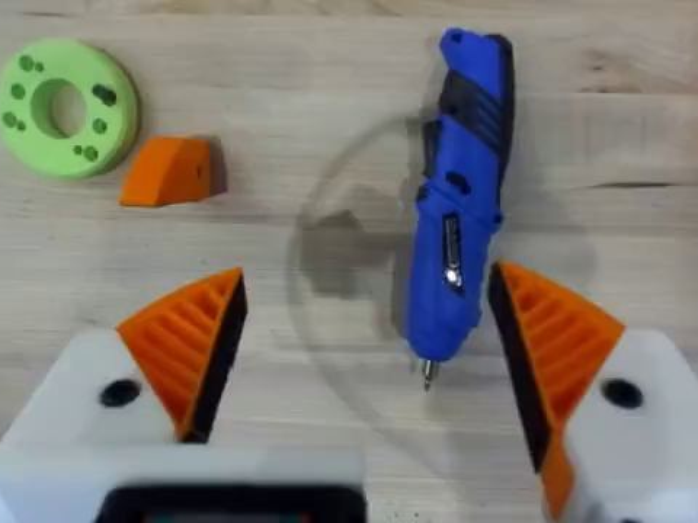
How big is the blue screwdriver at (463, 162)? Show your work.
Real size ≈ 19.8 cm
Edge pixels: (442, 360), (478, 36)
Size in pixels = √((478 − 442)² + (360 − 36)²) = 326 px
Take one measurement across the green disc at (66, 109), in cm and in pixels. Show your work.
Real size ≈ 8.7 cm
Edge pixels: (66, 39), (66, 176)
Size in pixels = 176 − 39 = 137 px
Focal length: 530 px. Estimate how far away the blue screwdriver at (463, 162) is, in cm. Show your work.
Distance = focal length × real size / size in pixels = 530 × 19.8 / 326 = 32.2 cm
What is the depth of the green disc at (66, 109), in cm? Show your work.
Distance = focal length × real size / size in pixels = 530 × 8.7 / 137 = 33.7 cm
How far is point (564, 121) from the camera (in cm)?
34.7
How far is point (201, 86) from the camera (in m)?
0.356
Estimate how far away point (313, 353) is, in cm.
38.1
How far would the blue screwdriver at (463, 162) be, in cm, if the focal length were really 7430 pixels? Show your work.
Distance = focal length × real size / size in pixels = 7430 × 19.8 / 326 = 451.3 cm
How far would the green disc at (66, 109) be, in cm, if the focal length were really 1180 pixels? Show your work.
Distance = focal length × real size / size in pixels = 1180 × 8.7 / 137 = 74.9 cm
